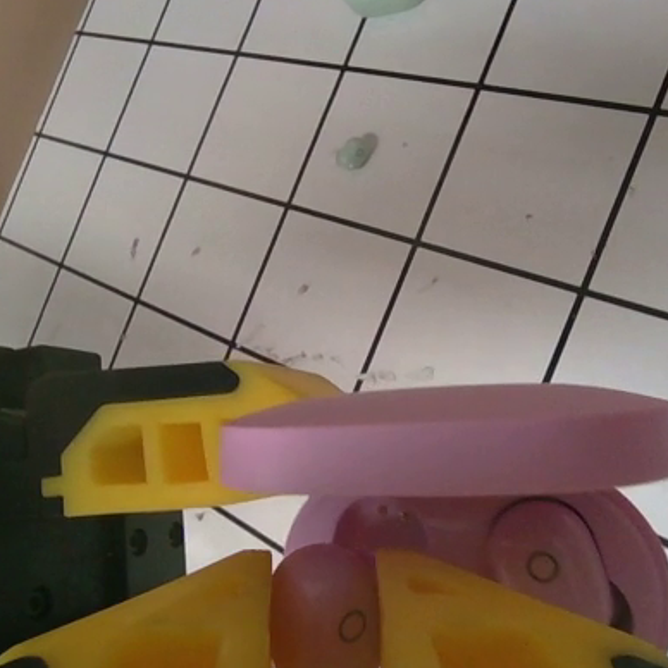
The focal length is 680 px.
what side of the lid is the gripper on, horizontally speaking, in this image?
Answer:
left
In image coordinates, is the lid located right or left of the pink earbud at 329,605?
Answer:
right
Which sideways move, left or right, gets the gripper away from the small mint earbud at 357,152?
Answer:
left
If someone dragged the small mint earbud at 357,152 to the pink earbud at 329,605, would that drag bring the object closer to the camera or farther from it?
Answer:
closer
